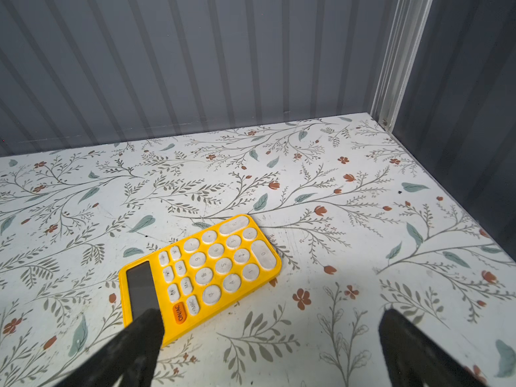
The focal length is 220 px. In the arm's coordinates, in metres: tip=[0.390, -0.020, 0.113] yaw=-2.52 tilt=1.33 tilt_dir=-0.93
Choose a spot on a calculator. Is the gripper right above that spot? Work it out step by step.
Calculator: at (195, 276)
Going straight down, the gripper lands at: (275, 383)
Offset right in the image ~ -0.073 m
Offset up in the image ~ 0.072 m
Image right, in the arm's axes = (cos(yaw), sin(yaw)) = (cos(-2.52), sin(-2.52)) = (-0.813, -0.582)
Image up, in the arm's axes = (-sin(yaw), cos(yaw)) = (0.582, -0.813)
Move = offset right * image right + offset up * image up = -0.073 * (-0.813, -0.582) + 0.072 * (0.582, -0.813) = (0.101, -0.016) m
New position = tip + move = (0.390, -0.020) + (0.101, -0.016) = (0.491, -0.036) m
Length of the move = sqrt(0.101**2 + (-0.016)**2) = 0.102 m
Lined up (within 0.02 m)? 0.102 >= 0.02, so no
